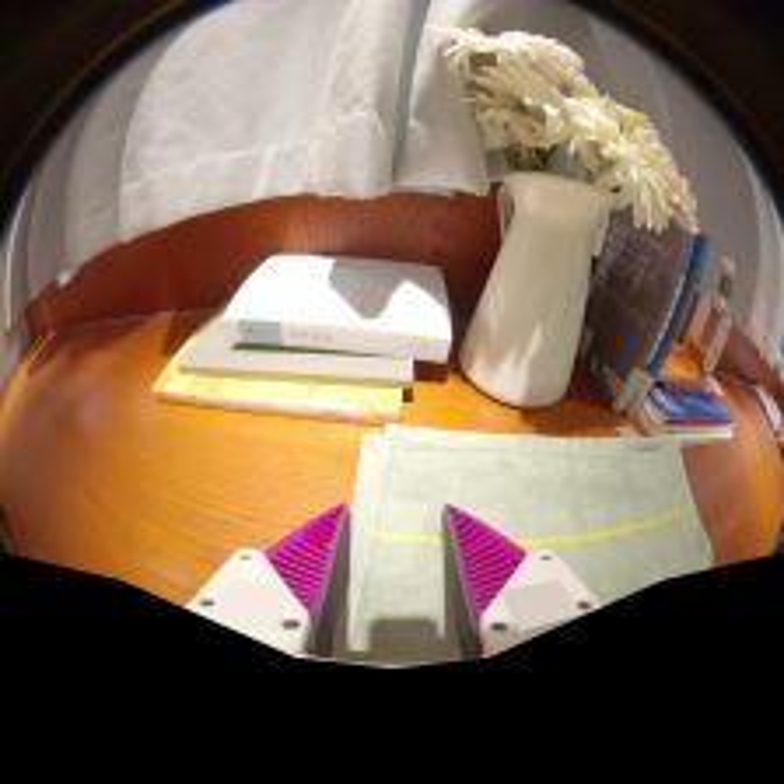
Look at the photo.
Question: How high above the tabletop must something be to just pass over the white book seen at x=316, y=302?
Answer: 8.3 centimetres

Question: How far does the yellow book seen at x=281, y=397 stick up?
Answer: 1.8 centimetres

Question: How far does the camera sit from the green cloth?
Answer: 18.7 centimetres

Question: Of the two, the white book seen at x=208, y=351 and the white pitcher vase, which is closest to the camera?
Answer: the white pitcher vase

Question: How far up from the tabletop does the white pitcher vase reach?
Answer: 20.9 centimetres

